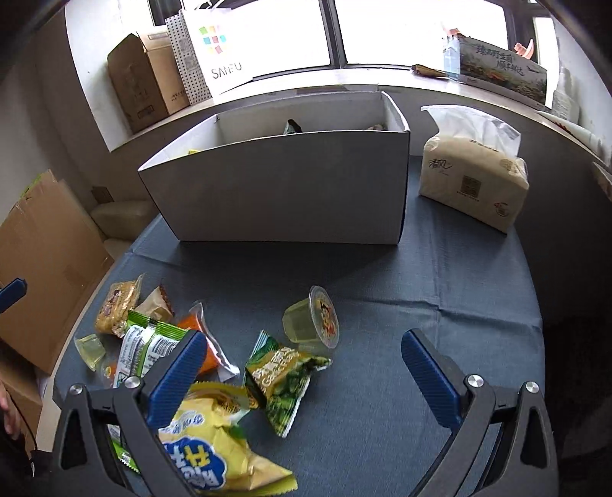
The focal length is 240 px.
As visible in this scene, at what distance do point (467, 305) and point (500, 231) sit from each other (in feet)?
0.432

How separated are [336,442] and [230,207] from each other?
23.5cm

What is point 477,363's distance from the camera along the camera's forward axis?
136 millimetres

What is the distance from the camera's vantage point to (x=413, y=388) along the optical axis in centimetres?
14.0

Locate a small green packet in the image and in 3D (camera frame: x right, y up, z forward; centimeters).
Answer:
(285, 377), at (-1.0, -6.9, 13.2)

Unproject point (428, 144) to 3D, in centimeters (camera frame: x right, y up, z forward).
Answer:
(14.9, 14.1, 22.2)

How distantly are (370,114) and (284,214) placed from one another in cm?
22.1

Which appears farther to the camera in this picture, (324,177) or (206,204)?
(206,204)

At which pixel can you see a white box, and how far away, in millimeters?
[283,191], 207 millimeters

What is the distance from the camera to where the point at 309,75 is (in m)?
0.510

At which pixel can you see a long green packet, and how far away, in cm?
(147, 344), 16.0 cm

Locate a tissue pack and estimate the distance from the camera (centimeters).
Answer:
[474,176], 19.7 centimeters

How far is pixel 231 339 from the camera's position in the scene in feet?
0.640

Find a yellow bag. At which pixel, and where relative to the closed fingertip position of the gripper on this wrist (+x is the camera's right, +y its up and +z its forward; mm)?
[214,447], offset (-47, -59, -40)

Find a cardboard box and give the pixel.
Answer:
(42, 268)

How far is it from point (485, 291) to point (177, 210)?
13.71 inches

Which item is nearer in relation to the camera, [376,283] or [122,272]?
[376,283]

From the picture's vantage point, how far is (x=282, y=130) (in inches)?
13.50

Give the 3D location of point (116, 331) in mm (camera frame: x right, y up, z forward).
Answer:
(-203, -73, 190)

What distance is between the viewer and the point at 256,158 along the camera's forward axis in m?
0.183

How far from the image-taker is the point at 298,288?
21.8cm

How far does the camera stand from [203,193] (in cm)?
22.5

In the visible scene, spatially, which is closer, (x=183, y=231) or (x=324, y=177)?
(x=324, y=177)
